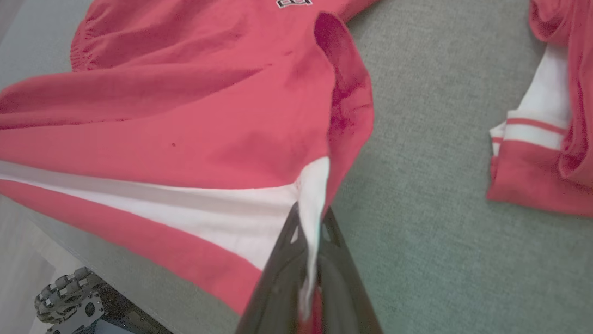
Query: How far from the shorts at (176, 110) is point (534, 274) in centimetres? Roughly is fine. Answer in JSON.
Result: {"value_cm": 25}
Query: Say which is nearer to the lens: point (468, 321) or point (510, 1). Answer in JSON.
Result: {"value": "point (468, 321)"}
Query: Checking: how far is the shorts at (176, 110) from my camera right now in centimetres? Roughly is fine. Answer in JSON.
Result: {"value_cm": 20}
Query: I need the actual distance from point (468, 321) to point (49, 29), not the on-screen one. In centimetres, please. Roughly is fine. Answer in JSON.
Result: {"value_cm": 55}
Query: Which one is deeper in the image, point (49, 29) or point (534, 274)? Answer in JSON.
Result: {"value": "point (49, 29)"}
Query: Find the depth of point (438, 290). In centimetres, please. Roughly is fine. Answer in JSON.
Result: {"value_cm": 15}
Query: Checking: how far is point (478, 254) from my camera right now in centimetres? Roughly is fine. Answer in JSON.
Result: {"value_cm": 15}
